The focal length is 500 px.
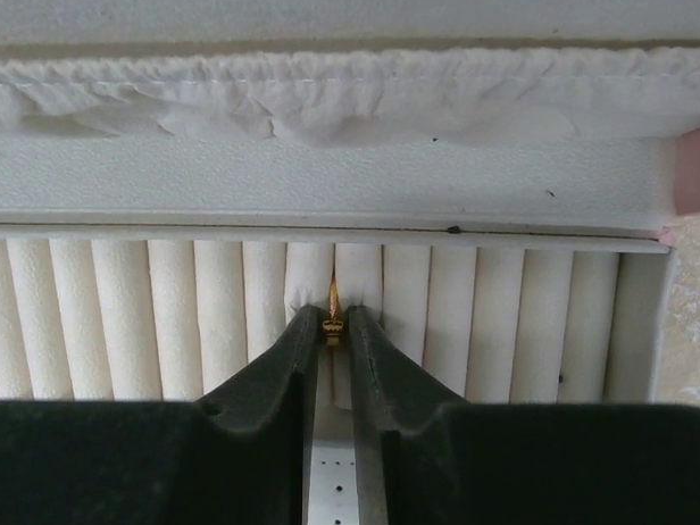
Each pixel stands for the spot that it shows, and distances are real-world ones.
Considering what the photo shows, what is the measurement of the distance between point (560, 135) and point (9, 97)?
107 millimetres

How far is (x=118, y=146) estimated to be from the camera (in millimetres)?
120

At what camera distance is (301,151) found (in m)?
0.119

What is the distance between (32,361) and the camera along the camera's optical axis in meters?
0.147

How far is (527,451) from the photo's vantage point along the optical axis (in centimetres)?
3.3

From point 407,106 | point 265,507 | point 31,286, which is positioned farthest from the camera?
point 31,286

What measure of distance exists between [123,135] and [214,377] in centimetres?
7.3

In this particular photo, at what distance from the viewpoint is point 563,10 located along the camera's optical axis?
65 millimetres

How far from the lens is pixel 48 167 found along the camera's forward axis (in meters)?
0.122

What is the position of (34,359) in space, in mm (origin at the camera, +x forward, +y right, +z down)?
(147, -96, 30)

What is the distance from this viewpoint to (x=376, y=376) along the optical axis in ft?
0.302

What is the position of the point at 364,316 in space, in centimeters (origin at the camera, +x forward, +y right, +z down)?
(13.4, 0.4, 1.5)

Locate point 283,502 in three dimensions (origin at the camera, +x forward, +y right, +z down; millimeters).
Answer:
(66, -9, 33)

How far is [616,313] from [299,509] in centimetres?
10.2

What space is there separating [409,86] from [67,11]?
4.9 centimetres

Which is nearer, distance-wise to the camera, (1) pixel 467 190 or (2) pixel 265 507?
(2) pixel 265 507

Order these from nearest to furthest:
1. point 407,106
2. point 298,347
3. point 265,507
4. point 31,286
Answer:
point 265,507 < point 407,106 < point 298,347 < point 31,286

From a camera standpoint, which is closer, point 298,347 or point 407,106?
point 407,106

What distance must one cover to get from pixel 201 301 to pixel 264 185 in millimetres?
43

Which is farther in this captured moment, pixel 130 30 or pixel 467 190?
pixel 467 190

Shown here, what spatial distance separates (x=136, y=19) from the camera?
65 mm

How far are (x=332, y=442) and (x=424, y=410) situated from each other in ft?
0.248

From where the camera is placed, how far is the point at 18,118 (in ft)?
0.283
